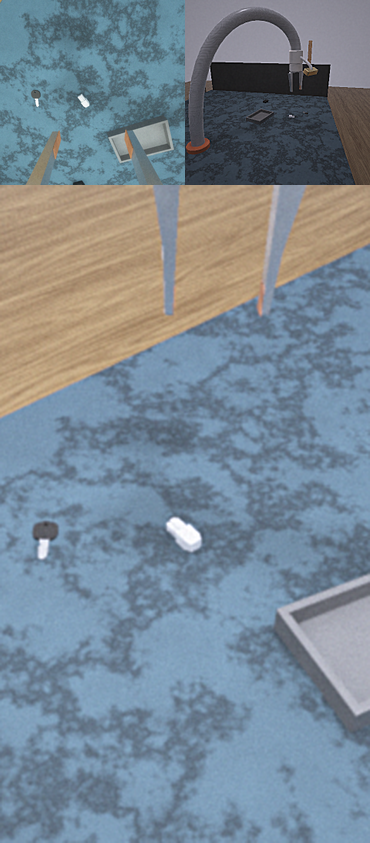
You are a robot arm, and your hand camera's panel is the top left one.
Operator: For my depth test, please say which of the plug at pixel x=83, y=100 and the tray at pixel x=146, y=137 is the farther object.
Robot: The tray.
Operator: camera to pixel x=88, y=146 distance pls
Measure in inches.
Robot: 14.8 inches.
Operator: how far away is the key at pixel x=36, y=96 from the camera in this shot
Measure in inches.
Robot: 12.3 inches.
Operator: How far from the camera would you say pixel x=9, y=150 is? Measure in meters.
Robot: 0.386 meters.
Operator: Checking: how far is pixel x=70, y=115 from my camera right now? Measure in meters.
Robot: 0.336 meters.
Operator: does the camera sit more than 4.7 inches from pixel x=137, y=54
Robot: Yes.
